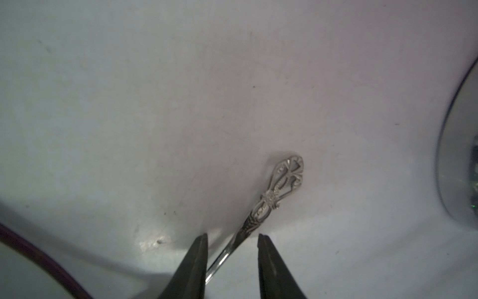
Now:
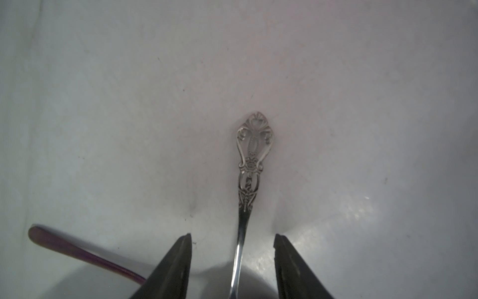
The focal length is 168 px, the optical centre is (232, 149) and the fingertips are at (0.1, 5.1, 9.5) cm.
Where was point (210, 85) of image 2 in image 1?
[280, 104]
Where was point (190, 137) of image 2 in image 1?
[231, 136]
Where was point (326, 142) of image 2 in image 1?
[326, 210]
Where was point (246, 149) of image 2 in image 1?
[275, 182]
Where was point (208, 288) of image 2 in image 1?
[145, 294]
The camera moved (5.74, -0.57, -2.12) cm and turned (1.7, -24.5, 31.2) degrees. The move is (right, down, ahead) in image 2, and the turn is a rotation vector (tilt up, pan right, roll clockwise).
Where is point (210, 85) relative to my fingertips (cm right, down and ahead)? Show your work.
Same point in image 1: (280, 104)
Lens distortion: small
With the camera's turn undone = (280, 104) rotated by (-1.7, 24.5, -31.2) degrees = (330, 57)
Parallax in x = 330 - 210 = 120 px
Pixels from centre = 330 - 232 = 98 px
Depth = (focal length · move right - pixels from centre · move ahead) / parallax = (168 · 5.74 - 98 · (-2.12)) / 120 = (964.32 - (-207.76)) / 120 = 1172.08 / 120 = 9.8 cm
Right of the camera ≈ -1.2 cm
Down from the camera ≈ -3.5 cm
Offset = (right, down, depth) - fingertips = (-1.2, -3.5, 9.8) - (0.1, 5.1, 9.5) = (-1.3, -8.6, 0.3) cm
Between the fingers? no
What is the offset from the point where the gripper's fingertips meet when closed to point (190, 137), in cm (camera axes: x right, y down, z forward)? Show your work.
Same point in image 1: (231, 136)
Lens distortion: small
With the camera's turn undone = (231, 136) rotated by (-1.7, 24.5, -31.2) degrees = (297, 122)
Parallax in x = 297 - 190 = 107 px
Pixels from centre = 297 - 232 = 65 px
Depth = (focal length · move right - pixels from centre · move ahead) / parallax = (168 · 5.74 - 65 · (-2.12)) / 107 = (964.32 - (-137.8)) / 107 = 1102.12 / 107 = 10.3 cm
Right of the camera = (x - centre x) · depth / focal length = (190 - 232) · 10.3 / 168 = -2.6 cm
Down from the camera = (y - centre y) · depth / focal length = (137 - 149) · 10.3 / 168 = -0.7 cm
Offset = (right, down, depth) - fingertips = (-2.6, -0.7, 10.3) - (0.1, 5.1, 9.5) = (-2.7, -5.8, 0.8) cm
Between the fingers? no
